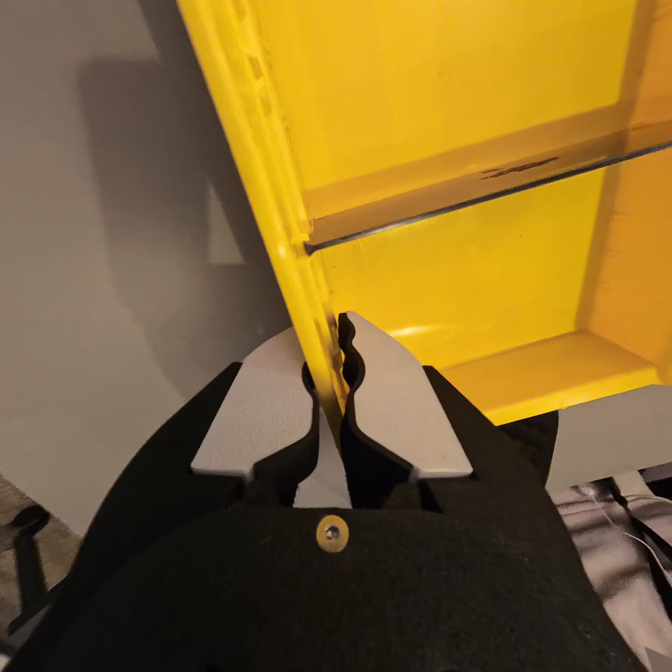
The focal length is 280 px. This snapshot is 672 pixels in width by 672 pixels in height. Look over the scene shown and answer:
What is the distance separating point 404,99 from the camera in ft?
0.460

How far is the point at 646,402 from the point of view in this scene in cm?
27.0

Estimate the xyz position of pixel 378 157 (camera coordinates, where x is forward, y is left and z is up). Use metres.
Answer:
(0.150, -0.023, 0.095)

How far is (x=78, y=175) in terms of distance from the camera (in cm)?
13.9

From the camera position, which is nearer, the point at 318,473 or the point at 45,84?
the point at 45,84

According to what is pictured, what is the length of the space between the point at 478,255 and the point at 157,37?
0.194 m

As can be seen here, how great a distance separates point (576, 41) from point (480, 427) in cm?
19.5

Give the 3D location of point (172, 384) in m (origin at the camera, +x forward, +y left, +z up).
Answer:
(0.201, 0.117, -0.035)

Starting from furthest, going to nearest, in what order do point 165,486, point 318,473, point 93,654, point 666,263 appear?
point 318,473 → point 666,263 → point 165,486 → point 93,654

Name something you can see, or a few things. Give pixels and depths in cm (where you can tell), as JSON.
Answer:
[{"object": "clear divider", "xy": [472, 200]}, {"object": "pale table", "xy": [91, 254], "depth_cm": 15.6}, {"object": "empty yellow bin", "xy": [454, 109], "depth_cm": 14.4}]

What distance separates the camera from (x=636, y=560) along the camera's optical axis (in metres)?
0.339

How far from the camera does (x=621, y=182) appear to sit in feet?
0.560

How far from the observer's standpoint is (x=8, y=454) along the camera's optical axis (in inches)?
8.33

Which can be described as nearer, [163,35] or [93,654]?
[93,654]

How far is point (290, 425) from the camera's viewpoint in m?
0.073

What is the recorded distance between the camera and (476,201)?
0.365 ft

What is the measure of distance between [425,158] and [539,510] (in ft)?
0.535

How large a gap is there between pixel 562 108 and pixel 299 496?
0.342m
